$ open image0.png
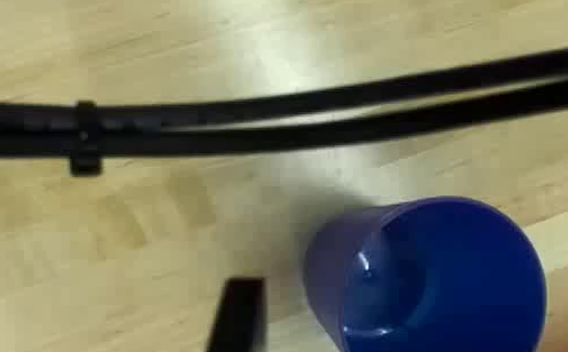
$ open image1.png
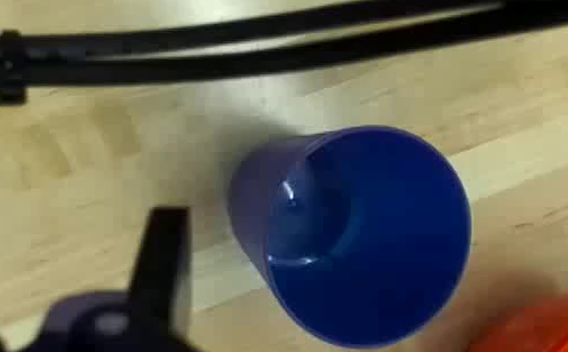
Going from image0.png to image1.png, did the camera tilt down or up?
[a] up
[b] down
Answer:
[b] down
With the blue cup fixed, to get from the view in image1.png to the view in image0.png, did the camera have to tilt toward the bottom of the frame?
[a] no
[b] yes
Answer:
[a] no
